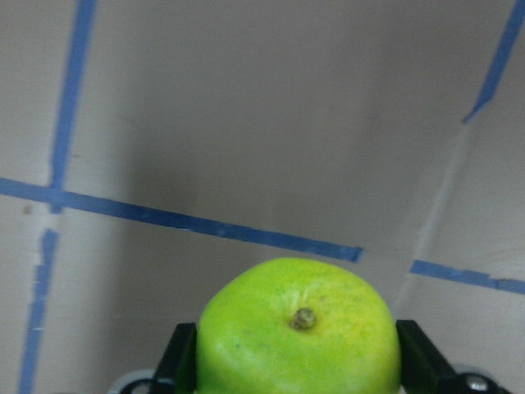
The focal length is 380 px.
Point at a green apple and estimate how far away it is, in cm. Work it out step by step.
Position in the image: (296, 326)
Endpoints: (198, 325), (394, 325)
Apparent span = 394 − 198 = 196 px
True span ≈ 7.4 cm
Depth = focal length × true span / apparent span = 380 × 7.4 / 196 = 14.3 cm
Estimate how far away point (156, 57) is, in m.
0.215
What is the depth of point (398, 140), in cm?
23.8
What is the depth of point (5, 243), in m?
0.234
